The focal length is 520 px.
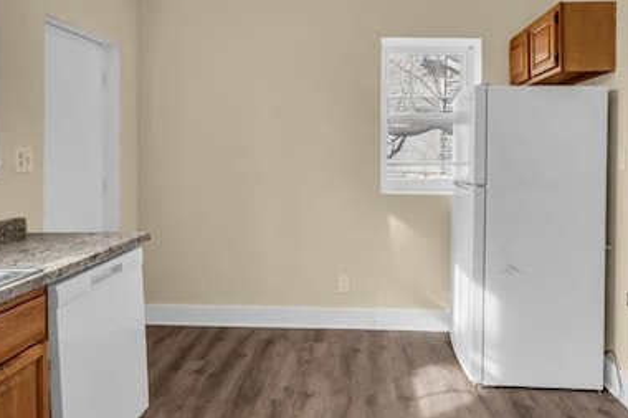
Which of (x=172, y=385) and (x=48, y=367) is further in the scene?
(x=172, y=385)

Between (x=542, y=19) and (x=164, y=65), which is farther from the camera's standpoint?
(x=164, y=65)

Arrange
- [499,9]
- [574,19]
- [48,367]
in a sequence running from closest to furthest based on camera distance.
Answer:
[48,367]
[574,19]
[499,9]

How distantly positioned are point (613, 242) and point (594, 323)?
0.46m

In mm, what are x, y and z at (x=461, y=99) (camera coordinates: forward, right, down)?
(3141, 925, -682)

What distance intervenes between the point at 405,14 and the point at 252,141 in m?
1.45

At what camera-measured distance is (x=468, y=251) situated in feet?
9.63

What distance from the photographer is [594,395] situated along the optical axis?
2.81m

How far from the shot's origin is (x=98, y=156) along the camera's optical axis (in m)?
3.56

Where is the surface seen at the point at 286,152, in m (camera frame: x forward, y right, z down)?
(3.80, -0.19, -0.42)

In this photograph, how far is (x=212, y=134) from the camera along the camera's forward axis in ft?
12.6

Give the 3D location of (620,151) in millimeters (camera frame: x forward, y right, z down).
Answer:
(2682, 1652, -313)

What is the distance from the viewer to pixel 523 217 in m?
2.80

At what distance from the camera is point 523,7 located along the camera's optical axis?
3517 millimetres

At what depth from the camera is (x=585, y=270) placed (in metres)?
2.79

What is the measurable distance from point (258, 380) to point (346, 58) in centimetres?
222

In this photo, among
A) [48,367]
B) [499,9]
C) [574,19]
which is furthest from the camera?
[499,9]

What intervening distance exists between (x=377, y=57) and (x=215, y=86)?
1.20 meters

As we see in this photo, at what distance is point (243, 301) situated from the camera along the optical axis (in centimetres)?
394

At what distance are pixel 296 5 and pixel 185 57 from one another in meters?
0.90

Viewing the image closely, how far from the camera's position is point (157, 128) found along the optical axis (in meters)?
3.89

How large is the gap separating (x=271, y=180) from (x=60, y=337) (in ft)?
6.94

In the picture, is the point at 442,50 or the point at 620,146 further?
the point at 442,50
